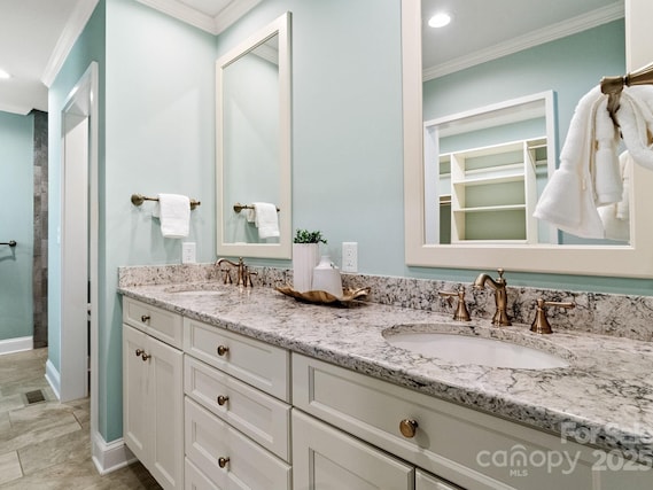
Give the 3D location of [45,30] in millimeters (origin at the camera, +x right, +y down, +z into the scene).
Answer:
(-1865, -1422, 2214)

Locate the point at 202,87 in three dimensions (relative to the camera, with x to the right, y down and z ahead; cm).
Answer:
(-78, -98, 212)

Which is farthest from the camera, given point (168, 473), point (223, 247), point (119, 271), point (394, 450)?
point (223, 247)

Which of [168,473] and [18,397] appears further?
[18,397]

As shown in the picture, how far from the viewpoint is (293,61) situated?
171 cm

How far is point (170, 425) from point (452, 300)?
47.0 inches

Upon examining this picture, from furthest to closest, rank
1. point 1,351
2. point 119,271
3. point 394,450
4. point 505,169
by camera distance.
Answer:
point 1,351 → point 119,271 → point 505,169 → point 394,450

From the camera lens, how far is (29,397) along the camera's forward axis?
2.44m

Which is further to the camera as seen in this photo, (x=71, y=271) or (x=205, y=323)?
(x=71, y=271)

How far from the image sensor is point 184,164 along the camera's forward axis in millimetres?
2035

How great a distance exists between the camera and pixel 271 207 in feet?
6.02

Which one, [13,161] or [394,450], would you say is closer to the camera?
[394,450]

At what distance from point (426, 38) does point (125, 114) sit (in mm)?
1520

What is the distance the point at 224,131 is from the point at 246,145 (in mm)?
244

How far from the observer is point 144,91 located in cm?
186

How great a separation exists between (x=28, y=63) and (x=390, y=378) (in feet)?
11.5

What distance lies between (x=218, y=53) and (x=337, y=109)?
119cm

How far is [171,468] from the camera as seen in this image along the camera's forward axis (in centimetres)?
136

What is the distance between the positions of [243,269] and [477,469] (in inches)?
59.9

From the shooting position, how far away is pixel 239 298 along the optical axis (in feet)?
4.83

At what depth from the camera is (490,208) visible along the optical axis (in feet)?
3.69

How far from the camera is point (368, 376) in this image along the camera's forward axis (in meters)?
0.72

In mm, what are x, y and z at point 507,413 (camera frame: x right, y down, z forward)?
(269, 252, 529)
